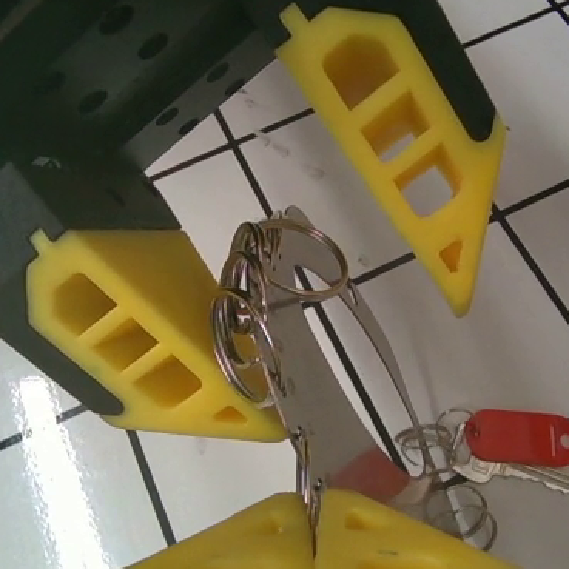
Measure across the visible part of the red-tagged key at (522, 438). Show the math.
Actual size: about 2.1 cm
Opposite edges: (520, 462), (525, 411)
Size in pixels = sqrt((525 - 520)^2 + (462 - 411)^2) = 51 px
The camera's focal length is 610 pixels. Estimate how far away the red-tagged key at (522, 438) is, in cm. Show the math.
Distance = focal length * actual size / size in pixels = 610 * 2.1 / 51 = 25.1 cm
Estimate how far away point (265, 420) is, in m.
0.12
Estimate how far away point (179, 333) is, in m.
0.12
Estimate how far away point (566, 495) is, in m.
0.25
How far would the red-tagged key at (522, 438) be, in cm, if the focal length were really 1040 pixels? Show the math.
Distance = focal length * actual size / size in pixels = 1040 * 2.1 / 51 = 42.8 cm
